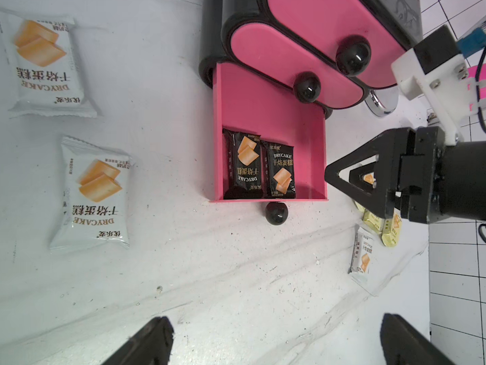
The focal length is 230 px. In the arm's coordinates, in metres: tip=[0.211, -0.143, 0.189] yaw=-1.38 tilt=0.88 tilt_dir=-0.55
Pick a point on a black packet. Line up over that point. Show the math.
Black packet: pixel (246, 187)
Where the gripper would land: (155, 268)
Error right in the image ~ 0.089 m
Error up in the image ~ 0.082 m
Image right, in the arm's axes = (cos(yaw), sin(yaw)) = (cos(-1.38), sin(-1.38)) = (0.190, -0.982)
Image up, in the arm's axes = (-sin(yaw), cos(yaw)) = (0.982, 0.190)
Move = error right * image right + error up * image up = 0.089 * (0.190, -0.982) + 0.082 * (0.982, 0.190) = (0.097, -0.072) m
Goal = tip + move = (0.211, -0.143) + (0.097, -0.072) = (0.308, -0.215) m
Distance to move = sqrt(0.097**2 + (-0.072)**2) = 0.121 m
Lined up already (within 0.02 m)? 0.121 >= 0.02, so no
